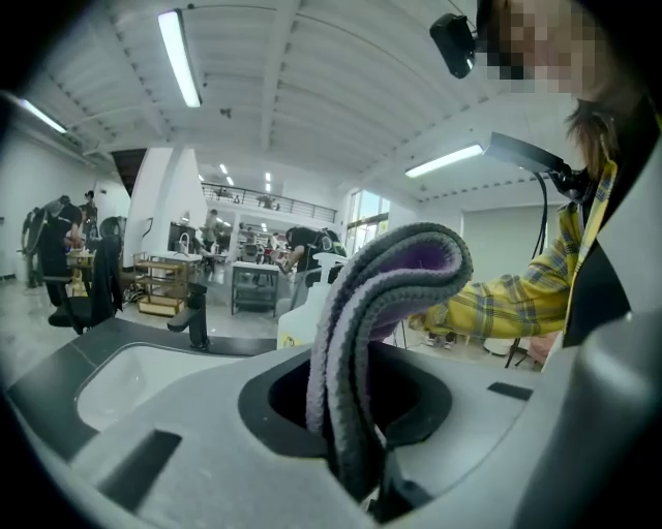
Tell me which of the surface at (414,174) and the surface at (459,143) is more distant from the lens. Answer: The surface at (414,174)
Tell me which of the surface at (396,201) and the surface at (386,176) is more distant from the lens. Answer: The surface at (396,201)
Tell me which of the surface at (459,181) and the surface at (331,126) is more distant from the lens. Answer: The surface at (459,181)
